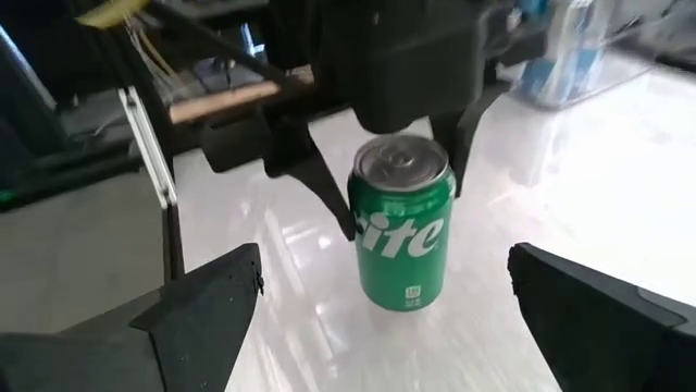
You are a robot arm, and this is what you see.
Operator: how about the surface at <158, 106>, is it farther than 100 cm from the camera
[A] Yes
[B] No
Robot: B
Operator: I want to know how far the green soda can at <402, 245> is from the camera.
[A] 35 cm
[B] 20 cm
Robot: B
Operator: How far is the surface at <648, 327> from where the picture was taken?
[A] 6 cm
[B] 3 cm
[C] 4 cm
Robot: A
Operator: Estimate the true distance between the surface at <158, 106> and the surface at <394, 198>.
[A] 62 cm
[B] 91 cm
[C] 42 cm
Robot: C
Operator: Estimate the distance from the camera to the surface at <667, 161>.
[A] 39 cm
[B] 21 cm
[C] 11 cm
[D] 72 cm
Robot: A
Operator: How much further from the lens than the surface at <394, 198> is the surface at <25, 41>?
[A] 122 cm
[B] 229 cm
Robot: B
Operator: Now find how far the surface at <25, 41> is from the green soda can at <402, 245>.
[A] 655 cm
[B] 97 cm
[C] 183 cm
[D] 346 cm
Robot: D
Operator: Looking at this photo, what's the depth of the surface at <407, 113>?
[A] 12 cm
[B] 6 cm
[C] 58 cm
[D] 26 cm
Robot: A
